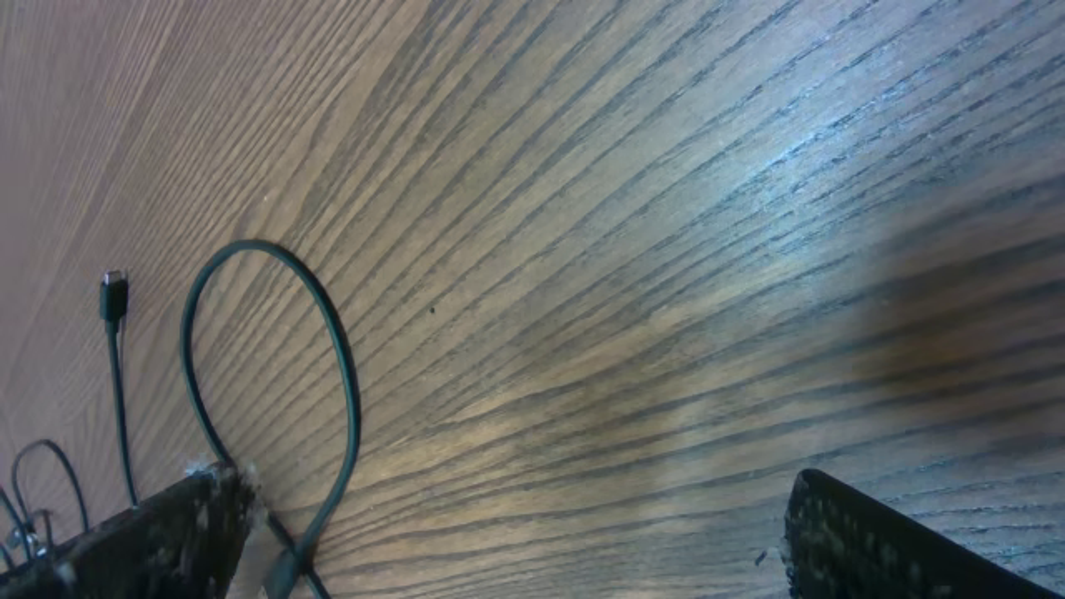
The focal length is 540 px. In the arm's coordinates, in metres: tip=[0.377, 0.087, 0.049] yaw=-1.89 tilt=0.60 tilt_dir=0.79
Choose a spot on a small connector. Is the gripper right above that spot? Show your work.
Small connector: at (112, 285)
Spot straight below the gripper: (643, 395)
Gap right in the picture ≈ -0.315 m
Gap up in the picture ≈ 0.003 m
Picture right, in the arm's axes = (cos(yaw), sin(yaw)) = (cos(-1.89), sin(-1.89)) = (-0.314, -0.949)
Picture up, in the arm's axes = (-sin(yaw), cos(yaw)) = (0.949, -0.314)
Move = gap right × picture right + gap up × picture up = -0.315 × (-0.314, -0.949) + 0.003 × (0.949, -0.314) = (0.102, 0.298) m
Goal = tip + move = (0.377, 0.087) + (0.102, 0.298) = (0.479, 0.385) m
Distance to move = √(0.102² + 0.298²) = 0.315 m
Lined up (within 0.02 m)? 0.315 ≥ 0.02, so no
